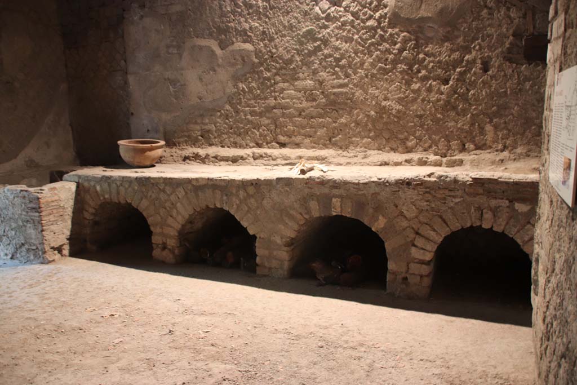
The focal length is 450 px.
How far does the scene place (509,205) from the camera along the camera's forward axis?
4453mm

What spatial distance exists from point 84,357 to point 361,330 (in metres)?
2.49

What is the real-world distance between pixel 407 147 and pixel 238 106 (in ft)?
9.33

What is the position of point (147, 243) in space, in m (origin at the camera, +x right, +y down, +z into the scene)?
(-2.30, 0.84, 7.34)

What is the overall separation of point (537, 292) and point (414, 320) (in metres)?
1.30

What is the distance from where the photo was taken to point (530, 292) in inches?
208

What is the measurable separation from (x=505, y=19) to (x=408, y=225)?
2908 mm

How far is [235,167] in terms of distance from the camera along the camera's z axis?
714cm

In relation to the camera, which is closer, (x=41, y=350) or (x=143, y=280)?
(x=41, y=350)

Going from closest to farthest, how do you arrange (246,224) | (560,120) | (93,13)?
1. (560,120)
2. (246,224)
3. (93,13)

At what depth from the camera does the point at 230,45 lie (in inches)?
289

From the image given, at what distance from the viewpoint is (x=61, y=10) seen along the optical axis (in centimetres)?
827

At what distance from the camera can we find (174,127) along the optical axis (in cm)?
796

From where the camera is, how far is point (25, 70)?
7723 millimetres

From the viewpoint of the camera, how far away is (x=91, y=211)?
6.75 metres

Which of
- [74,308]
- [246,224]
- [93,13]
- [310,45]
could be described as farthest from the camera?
[93,13]

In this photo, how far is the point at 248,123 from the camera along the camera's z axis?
24.2ft

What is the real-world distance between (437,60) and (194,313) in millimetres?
4444

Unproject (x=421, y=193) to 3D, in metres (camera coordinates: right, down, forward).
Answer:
(1.44, 0.01, 4.84)

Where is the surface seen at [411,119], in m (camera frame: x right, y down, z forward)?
(1.72, -1.02, 6.26)

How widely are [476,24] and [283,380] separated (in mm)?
4889

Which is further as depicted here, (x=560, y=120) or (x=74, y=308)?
(x=74, y=308)
